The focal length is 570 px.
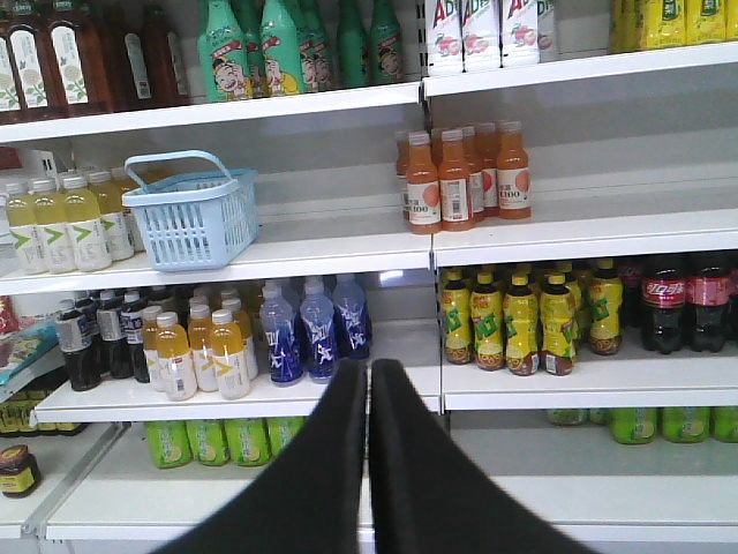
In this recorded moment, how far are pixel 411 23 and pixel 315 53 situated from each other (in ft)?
0.81

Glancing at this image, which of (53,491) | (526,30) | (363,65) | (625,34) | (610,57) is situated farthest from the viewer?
(53,491)

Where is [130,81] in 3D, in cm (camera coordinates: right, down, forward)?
(-49.5, -38.1, 121.4)

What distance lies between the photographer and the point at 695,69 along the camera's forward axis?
117.7cm

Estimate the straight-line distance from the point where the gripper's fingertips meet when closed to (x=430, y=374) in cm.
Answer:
110.0

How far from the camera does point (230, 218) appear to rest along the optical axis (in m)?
1.08

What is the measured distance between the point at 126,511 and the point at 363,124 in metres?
1.01

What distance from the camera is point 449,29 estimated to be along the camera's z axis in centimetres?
98.5

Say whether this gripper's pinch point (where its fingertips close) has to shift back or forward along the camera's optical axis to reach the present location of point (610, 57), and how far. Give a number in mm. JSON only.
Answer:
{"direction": "forward", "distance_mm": 748}

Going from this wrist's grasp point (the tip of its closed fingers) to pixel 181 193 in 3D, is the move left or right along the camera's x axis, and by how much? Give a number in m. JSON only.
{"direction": "left", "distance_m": 0.319}

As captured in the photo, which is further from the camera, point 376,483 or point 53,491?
point 53,491

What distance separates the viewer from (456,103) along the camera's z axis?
1.28 m

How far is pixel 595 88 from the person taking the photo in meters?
1.23

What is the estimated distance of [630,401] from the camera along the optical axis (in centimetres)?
104.7

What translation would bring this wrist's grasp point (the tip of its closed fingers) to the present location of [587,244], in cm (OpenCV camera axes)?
(37.9, -5.9, 85.3)

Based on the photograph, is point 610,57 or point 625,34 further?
point 625,34

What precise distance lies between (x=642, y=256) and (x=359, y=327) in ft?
2.01

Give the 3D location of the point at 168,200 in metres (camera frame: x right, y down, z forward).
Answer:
(-0.343, -0.107, 1.000)

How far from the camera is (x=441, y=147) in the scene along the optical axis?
3.709 feet

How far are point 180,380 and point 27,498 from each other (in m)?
0.54

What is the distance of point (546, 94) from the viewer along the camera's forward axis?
4.083ft

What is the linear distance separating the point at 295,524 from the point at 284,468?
0.049 ft

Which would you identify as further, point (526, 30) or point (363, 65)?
point (363, 65)

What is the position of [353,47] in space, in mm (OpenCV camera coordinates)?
(-25, -453, 1212)

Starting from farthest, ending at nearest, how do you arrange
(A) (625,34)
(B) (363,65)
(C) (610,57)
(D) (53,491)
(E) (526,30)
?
1. (D) (53,491)
2. (B) (363,65)
3. (A) (625,34)
4. (E) (526,30)
5. (C) (610,57)

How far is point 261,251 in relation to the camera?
1149 mm

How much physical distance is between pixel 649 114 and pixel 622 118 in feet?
0.18
